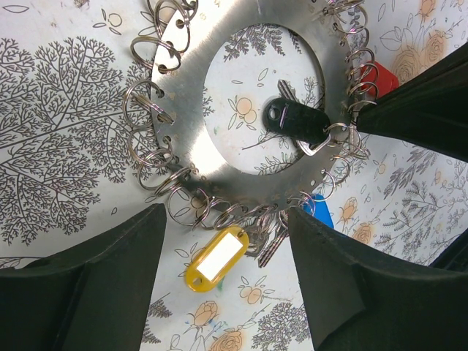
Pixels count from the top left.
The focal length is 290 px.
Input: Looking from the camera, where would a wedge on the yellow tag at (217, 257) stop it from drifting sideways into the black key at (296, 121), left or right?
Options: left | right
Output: right
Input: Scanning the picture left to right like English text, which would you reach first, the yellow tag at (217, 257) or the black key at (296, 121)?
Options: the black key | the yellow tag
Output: the yellow tag
